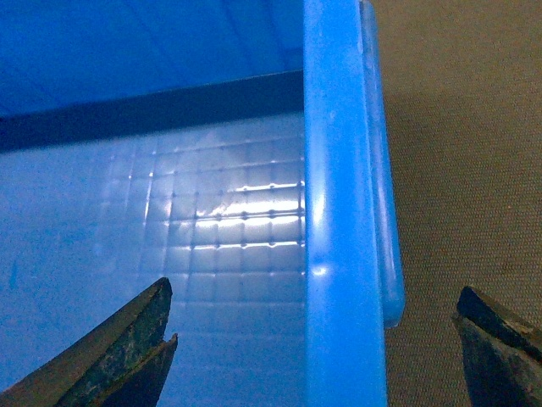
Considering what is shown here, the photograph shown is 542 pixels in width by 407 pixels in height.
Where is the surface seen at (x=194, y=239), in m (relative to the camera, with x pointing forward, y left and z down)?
(0.260, 0.064, 0.022)

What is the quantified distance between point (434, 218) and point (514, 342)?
16.8cm

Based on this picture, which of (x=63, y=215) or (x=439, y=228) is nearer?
(x=439, y=228)

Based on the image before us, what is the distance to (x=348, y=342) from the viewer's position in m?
0.067

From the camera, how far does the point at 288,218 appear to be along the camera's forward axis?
0.814 feet

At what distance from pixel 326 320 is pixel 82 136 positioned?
33.6cm

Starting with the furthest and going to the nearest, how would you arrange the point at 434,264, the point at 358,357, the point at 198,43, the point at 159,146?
the point at 159,146, the point at 198,43, the point at 434,264, the point at 358,357

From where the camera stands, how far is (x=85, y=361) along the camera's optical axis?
68 mm

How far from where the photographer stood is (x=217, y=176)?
274 millimetres

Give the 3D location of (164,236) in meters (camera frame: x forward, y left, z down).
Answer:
(0.267, 0.089, 0.020)

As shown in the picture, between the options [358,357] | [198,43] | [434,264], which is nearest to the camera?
[358,357]

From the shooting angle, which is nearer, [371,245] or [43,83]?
[371,245]

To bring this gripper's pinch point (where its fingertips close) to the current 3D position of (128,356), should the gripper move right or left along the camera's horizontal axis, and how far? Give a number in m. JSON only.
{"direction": "left", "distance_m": 0.044}

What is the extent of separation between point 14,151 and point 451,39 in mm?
426

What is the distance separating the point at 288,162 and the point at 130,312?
0.197m

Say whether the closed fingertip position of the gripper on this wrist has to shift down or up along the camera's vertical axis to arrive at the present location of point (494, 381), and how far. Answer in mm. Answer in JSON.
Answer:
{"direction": "down", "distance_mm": 20}

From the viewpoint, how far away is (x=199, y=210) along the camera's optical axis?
26.7 centimetres

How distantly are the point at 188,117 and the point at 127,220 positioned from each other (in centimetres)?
10.3

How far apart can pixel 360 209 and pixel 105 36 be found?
0.876ft

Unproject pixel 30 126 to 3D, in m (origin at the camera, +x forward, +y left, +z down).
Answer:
(0.344, 0.254, -0.086)

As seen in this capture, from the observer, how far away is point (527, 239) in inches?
8.57

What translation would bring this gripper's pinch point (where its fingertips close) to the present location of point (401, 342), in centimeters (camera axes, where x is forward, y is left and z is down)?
(11.2, -6.9, 6.0)

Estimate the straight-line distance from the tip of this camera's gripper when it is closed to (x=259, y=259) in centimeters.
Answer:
14.4

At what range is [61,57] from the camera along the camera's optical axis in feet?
0.902

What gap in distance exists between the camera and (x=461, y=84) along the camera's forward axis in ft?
0.878

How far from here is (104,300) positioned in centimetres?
26.1

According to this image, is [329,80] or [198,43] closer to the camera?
[329,80]
